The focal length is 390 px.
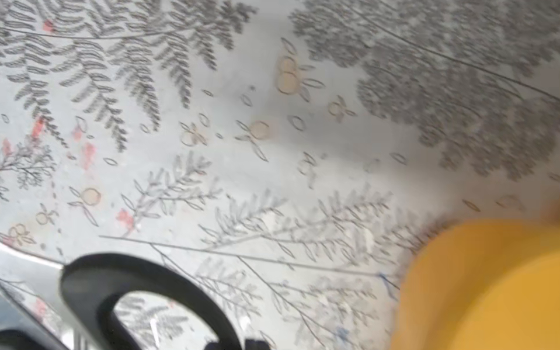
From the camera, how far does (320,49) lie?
178 millimetres

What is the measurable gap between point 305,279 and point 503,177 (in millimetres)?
96

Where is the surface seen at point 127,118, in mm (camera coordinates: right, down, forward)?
(-74, -26, 180)

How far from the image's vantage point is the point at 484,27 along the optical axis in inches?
7.03

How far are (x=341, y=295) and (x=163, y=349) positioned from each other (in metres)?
0.088

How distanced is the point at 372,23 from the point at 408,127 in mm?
46

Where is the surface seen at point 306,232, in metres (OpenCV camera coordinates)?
(0.011, 0.024, 0.187)

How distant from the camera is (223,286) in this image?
18.9 centimetres

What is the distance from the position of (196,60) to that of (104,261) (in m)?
0.113

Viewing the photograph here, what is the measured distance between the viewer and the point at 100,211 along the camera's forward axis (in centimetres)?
18.5

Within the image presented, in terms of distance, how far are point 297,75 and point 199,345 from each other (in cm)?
12.7

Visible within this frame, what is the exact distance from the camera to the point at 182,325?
191mm

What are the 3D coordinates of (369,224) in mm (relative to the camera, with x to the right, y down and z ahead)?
(39, 20, 187)

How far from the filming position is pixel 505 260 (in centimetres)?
12.2

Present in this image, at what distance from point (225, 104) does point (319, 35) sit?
0.052m

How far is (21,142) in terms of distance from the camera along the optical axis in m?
0.181

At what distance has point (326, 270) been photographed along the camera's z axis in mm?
189

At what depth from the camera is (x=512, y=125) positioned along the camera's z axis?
183 millimetres
